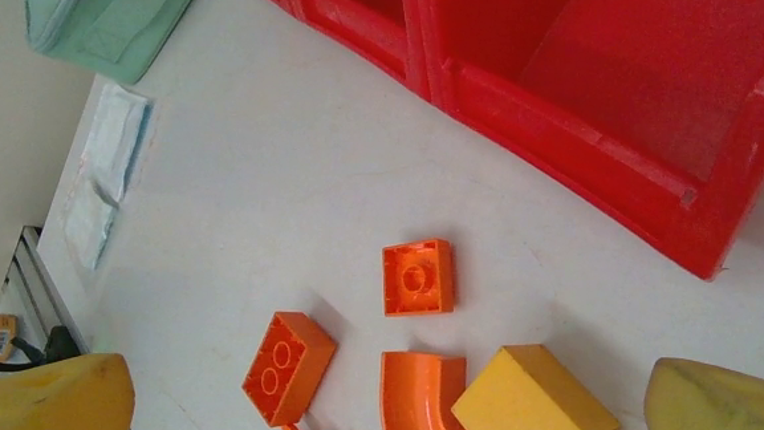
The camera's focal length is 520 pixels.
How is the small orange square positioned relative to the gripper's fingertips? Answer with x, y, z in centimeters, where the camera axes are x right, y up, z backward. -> (1.5, -0.3, -14.3)
